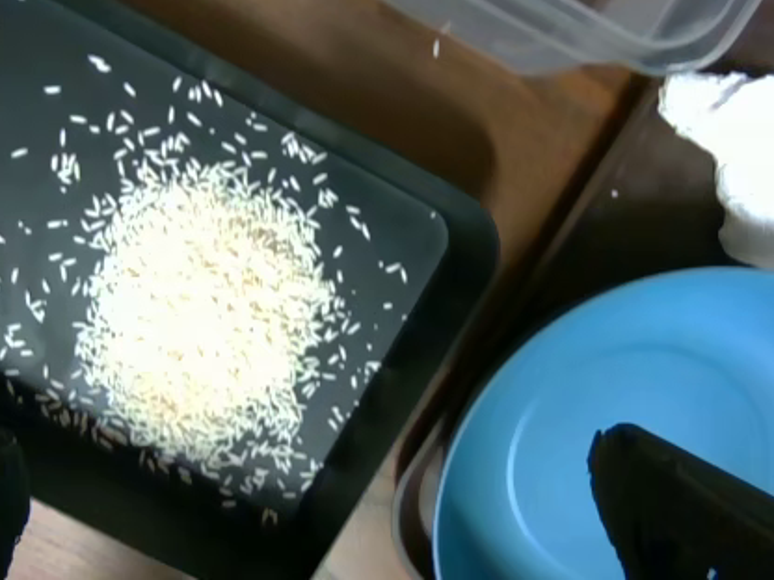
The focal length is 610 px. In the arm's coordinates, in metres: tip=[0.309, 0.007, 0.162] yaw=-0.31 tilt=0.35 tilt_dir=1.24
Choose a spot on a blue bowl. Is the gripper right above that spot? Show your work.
Blue bowl: pixel (730, 357)
Spot straight below the gripper: (301, 281)
Error right in the picture ≈ 0.185 m
Error up in the picture ≈ -0.030 m
Picture right, in the arm's axes = (cos(yaw), sin(yaw)) = (cos(-0.31), sin(-0.31)) = (0.952, -0.305)
Picture up, in the arm's axes = (-sin(yaw), cos(yaw)) = (0.305, 0.952)
Move = error right × picture right + error up × picture up = 0.185 × (0.952, -0.305) + (-0.030) × (0.305, 0.952) = (0.167, -0.085) m
Target = tip + move = (0.309, 0.007) + (0.167, -0.085) = (0.476, -0.078) m
Length of the move = √(0.167² + (-0.085)²) = 0.187 m
Lined up (within 0.02 m)? 0.187 ≥ 0.02, so no
